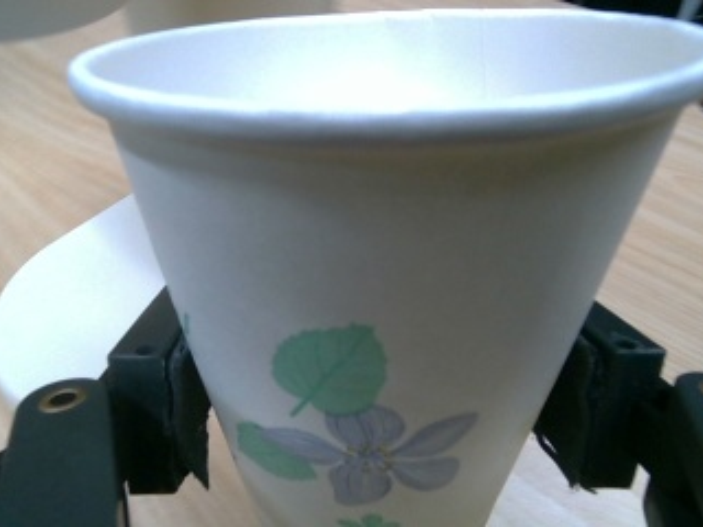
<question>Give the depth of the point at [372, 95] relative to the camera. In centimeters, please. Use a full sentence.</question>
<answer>The distance between the lens and the point at [372, 95] is 9 centimeters.</answer>
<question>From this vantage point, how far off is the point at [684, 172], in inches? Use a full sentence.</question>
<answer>The camera is separated from the point at [684, 172] by 11 inches.</answer>
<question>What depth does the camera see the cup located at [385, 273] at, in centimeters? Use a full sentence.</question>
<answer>The camera sees the cup located at [385, 273] at a depth of 4 centimeters.</answer>
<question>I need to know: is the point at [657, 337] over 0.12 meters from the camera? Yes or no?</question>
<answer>yes</answer>
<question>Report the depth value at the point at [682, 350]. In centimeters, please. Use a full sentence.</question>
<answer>Looking through the camera, the point at [682, 350] is about 20 centimeters away.</answer>
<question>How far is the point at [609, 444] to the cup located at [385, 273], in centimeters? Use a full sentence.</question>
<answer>In the real scene, the point at [609, 444] and the cup located at [385, 273] are separated by 5 centimeters, point to point.</answer>
